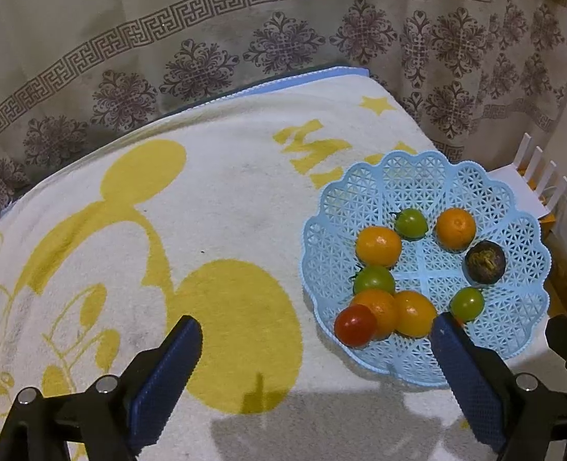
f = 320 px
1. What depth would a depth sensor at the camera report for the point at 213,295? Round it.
12 inches.
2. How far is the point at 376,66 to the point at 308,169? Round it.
14 inches.
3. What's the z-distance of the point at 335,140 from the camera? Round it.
14 inches.
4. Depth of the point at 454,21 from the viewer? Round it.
16 inches.
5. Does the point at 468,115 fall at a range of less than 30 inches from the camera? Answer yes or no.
Yes.
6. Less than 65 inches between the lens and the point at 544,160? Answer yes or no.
Yes.
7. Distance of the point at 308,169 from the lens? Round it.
14 inches.
